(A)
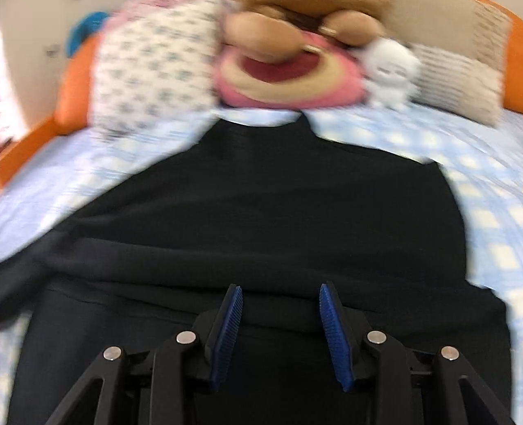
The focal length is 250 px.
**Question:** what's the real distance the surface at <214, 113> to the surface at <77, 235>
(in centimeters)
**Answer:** ~36.3 cm

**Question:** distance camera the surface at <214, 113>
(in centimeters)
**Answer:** ~48.8 cm

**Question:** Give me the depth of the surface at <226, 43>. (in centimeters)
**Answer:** ~55.8 cm

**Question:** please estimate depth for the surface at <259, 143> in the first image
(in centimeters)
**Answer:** ~34.3 cm

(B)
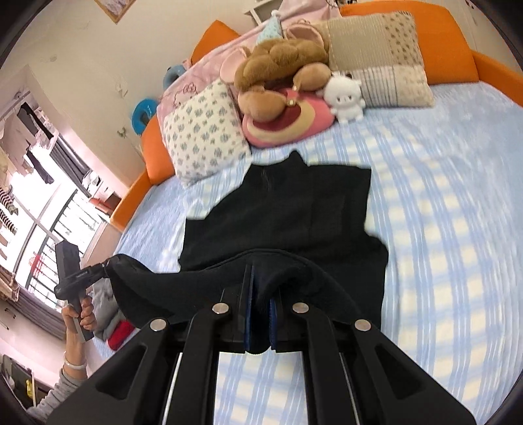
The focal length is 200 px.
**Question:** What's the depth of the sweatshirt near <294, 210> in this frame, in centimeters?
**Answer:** ~40.5 cm

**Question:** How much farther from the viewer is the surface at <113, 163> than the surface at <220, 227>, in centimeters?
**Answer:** ~71.8 cm

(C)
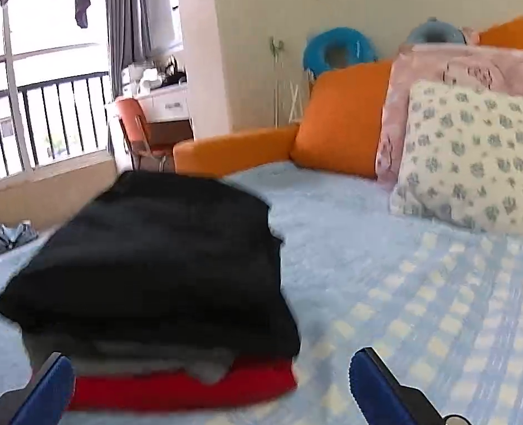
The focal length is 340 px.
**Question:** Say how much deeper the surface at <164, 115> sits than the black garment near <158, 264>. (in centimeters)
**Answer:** ~153.5 cm

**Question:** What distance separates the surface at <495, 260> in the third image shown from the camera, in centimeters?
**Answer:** ~51.6 cm

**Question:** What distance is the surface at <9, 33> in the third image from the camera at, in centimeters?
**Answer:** ~171.2 cm

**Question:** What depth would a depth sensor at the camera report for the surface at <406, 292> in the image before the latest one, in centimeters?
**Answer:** ~20.7 cm

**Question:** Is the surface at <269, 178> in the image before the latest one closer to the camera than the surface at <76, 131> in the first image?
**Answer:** yes

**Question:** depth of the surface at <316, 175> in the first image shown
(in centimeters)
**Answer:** ~27.0 cm

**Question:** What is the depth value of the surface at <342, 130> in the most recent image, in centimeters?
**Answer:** ~106.9 cm

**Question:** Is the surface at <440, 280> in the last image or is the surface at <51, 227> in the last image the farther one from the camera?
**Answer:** the surface at <51, 227> in the last image

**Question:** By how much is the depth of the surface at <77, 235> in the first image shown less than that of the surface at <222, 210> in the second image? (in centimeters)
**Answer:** 34.2 cm

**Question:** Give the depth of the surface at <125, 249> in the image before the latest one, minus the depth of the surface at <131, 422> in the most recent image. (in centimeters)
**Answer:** 62.6 cm

